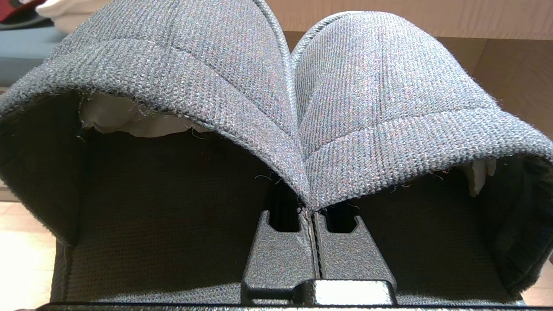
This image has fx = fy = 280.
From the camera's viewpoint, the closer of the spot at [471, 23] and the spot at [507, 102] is the spot at [471, 23].
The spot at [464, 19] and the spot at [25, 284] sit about 126.3 cm from each other.
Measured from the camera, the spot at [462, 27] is 60.9 cm away.
